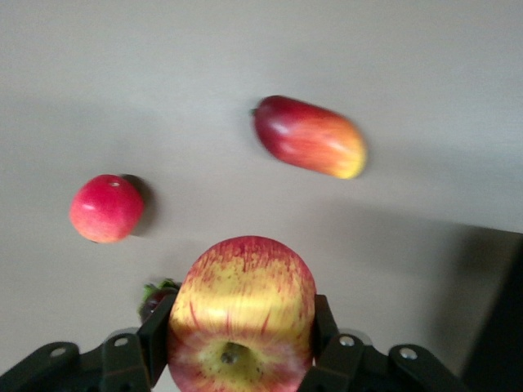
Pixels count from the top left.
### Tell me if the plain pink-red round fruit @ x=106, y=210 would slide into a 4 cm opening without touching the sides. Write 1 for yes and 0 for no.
0

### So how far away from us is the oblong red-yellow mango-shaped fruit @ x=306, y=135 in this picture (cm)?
29.9 cm.

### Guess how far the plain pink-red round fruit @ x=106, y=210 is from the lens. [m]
0.345 m.

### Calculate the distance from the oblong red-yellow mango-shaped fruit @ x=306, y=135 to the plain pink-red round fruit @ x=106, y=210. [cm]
22.9 cm.

